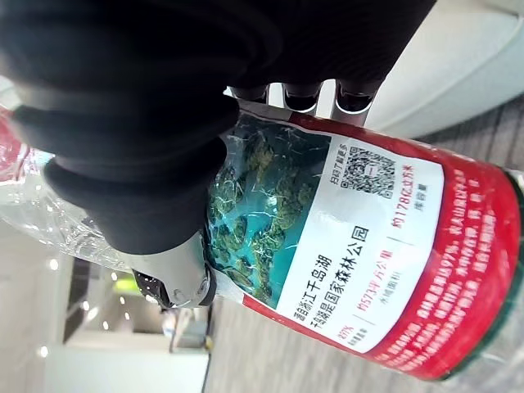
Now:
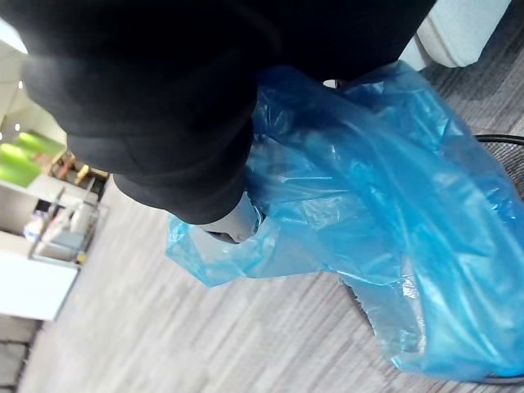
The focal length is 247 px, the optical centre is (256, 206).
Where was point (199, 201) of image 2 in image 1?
on the gripper
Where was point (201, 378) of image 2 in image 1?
out of view
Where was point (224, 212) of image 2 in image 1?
on the gripper
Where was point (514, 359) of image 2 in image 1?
out of view
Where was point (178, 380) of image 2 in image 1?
out of view
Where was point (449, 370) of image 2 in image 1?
out of view
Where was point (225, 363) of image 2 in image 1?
out of view
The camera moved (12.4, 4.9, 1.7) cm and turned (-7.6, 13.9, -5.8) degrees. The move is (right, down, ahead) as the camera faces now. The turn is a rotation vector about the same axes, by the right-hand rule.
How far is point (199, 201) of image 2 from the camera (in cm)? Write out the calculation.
In image 1: it moves with the camera, so can't triangulate
Depth ≈ 9.4 cm
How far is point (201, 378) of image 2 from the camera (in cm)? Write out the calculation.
In image 1: out of view, so can't triangulate
Depth ≈ 92.2 cm
